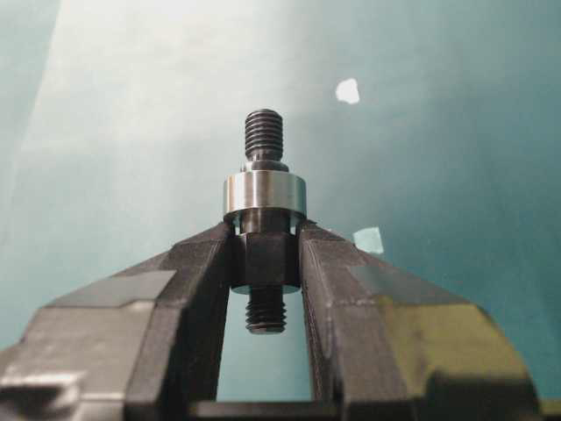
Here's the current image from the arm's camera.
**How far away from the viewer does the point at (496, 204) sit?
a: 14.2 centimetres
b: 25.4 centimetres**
b

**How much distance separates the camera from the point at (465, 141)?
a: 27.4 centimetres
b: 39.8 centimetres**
a

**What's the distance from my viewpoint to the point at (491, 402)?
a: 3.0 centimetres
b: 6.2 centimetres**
b

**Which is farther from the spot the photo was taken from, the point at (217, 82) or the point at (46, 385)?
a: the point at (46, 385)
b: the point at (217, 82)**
b

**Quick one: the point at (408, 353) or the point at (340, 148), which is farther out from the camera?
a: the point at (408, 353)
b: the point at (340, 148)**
b

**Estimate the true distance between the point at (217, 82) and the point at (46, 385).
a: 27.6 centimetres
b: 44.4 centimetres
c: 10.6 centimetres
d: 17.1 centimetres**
a

